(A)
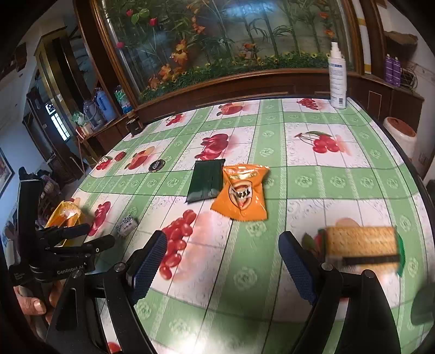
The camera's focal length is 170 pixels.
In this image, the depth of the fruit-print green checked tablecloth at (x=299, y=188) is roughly 194 millimeters.
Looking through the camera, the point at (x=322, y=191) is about 180 millimeters away.
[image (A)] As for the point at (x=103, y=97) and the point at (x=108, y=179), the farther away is the point at (x=103, y=97).
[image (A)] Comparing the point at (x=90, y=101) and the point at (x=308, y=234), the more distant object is the point at (x=90, y=101).
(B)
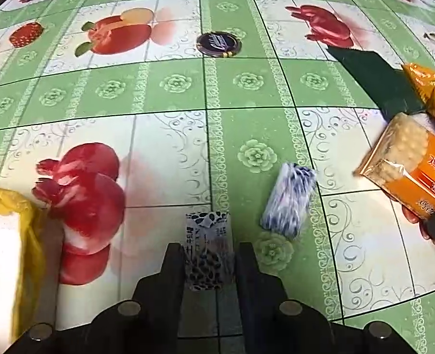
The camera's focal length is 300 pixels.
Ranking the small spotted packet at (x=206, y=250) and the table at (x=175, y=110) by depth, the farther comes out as the table.
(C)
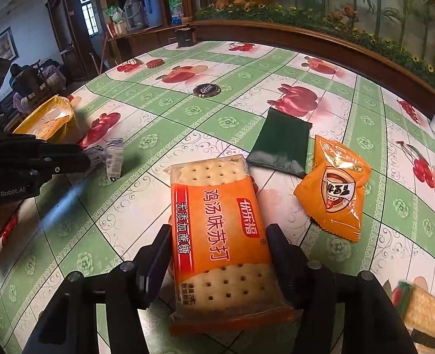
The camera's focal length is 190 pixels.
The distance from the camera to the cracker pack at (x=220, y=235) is 105 millimeters.
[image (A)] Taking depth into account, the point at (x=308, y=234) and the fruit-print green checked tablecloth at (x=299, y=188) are 64 millimeters apart.
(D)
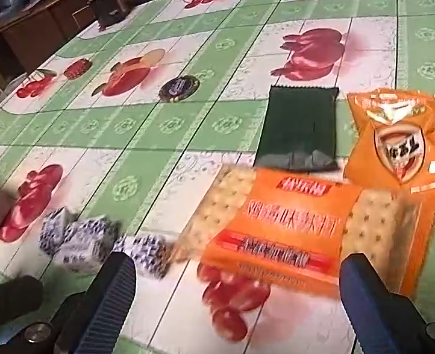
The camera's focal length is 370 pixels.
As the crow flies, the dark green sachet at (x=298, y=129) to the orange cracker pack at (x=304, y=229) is 89 millimeters.
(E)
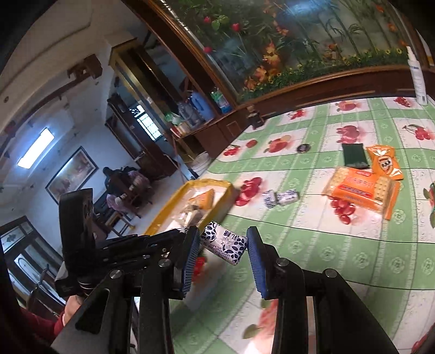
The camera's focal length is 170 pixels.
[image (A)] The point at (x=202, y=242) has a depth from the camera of 181 millimeters.
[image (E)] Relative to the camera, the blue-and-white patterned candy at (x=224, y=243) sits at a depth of 112 millimeters.
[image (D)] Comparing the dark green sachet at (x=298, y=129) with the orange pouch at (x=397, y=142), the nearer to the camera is the orange pouch.
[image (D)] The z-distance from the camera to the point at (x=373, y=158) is 186 millimeters.
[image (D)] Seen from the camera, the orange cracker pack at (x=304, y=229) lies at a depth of 164 millimeters.
